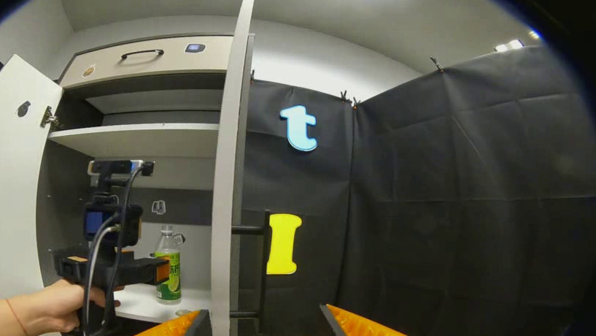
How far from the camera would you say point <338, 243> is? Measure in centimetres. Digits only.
111
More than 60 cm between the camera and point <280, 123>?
yes
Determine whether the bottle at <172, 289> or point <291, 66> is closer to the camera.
bottle at <172, 289>
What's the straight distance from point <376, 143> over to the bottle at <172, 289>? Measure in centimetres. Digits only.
109
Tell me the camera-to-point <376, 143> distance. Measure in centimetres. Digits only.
113
